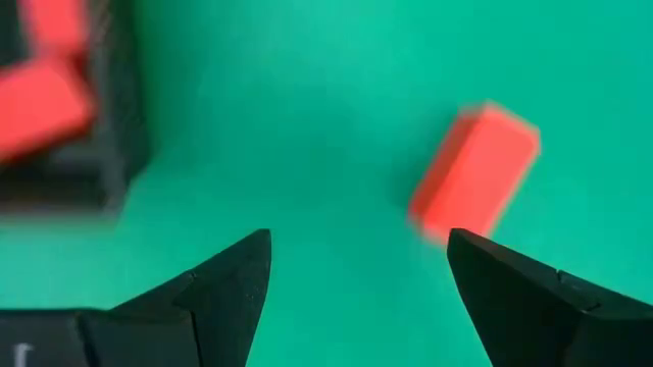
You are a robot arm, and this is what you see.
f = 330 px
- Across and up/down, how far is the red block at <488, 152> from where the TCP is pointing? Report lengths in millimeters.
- 59 mm to the right, 19 mm up
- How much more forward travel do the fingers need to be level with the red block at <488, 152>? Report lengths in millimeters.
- About 44 mm
